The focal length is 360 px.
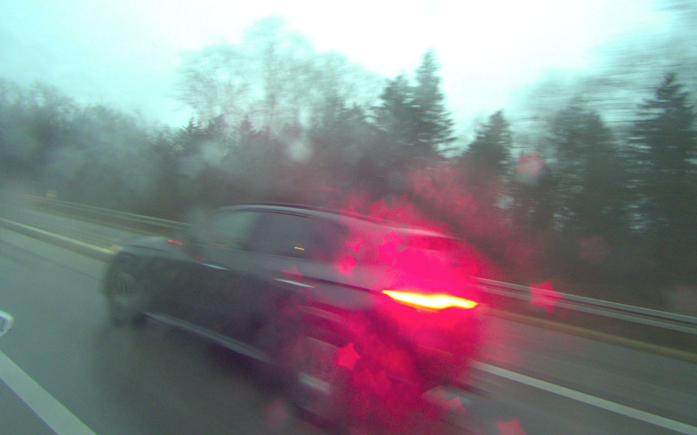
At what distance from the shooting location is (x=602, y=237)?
84.1 feet

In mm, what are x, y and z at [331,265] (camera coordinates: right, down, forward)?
(-148, 294, 2890)

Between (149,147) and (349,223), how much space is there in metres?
31.7

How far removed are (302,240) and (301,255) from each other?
0.15m

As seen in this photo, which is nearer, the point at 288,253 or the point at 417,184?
the point at 288,253

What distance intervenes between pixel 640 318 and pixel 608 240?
21931mm

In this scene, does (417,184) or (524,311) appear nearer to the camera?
(524,311)

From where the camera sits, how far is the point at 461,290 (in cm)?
238

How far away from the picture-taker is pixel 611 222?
2445 centimetres

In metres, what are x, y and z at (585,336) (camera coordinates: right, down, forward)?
(4.88, 2.19, 7.43)

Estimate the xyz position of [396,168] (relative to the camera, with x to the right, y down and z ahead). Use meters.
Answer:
(8.05, -9.78, 61.47)

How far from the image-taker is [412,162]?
43.9 meters

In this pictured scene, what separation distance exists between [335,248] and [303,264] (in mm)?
408

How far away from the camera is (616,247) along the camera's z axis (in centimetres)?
2032

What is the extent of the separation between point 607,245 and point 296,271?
29.0 m

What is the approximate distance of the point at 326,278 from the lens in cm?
294

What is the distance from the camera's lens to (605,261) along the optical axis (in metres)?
24.9

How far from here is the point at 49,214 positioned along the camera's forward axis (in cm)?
2210

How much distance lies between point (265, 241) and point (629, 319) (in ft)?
25.3

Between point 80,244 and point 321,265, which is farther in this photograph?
point 80,244

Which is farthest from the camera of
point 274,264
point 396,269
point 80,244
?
point 80,244

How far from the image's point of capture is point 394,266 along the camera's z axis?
259 centimetres

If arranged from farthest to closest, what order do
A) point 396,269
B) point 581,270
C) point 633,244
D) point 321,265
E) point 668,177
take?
point 633,244 > point 668,177 > point 581,270 > point 321,265 > point 396,269
